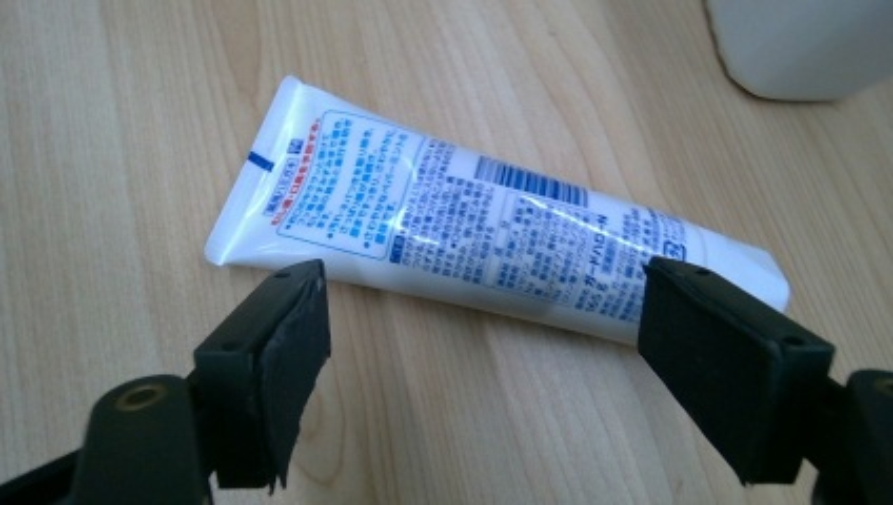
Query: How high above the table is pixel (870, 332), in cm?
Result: 0.0 centimetres.
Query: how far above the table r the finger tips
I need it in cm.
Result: 3.4 centimetres.
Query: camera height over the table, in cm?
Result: 14.1 centimetres.
